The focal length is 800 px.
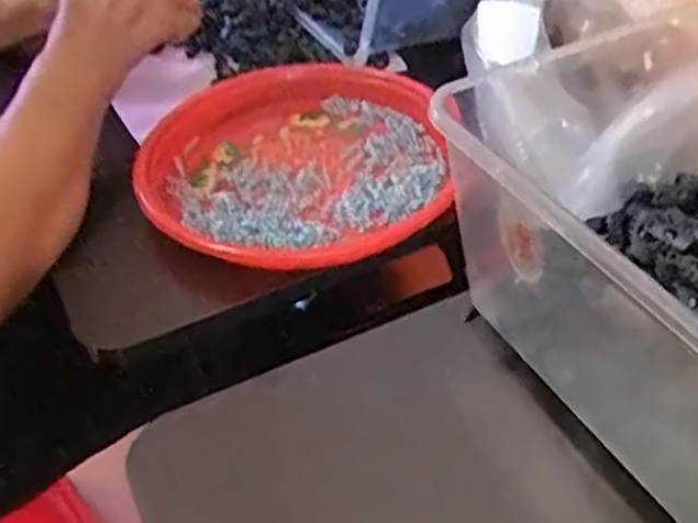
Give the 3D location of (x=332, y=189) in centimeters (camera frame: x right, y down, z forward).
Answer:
(-1.2, -5.3, 59.3)

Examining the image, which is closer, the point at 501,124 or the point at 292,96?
the point at 501,124

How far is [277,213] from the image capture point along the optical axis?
1.854 ft

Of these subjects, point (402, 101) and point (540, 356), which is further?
point (402, 101)

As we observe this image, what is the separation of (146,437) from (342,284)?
177mm

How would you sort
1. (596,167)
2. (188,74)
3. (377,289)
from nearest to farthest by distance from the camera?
(596,167)
(377,289)
(188,74)

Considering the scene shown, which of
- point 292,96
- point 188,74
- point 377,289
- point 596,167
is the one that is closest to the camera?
point 596,167

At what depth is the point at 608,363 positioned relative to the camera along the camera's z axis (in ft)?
1.297

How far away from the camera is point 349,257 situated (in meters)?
0.531

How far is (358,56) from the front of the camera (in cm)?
71.1

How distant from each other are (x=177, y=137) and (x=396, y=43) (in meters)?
0.223

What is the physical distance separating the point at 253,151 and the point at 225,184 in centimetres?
4.6

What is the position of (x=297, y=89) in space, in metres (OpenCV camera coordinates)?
(-0.045, -0.150, 0.700)

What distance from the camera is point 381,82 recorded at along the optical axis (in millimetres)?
712

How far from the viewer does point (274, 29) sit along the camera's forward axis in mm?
761

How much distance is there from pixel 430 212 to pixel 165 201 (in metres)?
0.205

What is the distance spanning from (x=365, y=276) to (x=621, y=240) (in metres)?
0.173

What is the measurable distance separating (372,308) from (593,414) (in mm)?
223

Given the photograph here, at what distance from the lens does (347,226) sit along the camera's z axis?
557 millimetres

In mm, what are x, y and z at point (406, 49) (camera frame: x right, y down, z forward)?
(54, -200, 758)

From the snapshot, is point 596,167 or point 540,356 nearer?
point 540,356

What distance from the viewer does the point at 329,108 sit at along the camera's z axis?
0.688 meters

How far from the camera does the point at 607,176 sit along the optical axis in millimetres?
513
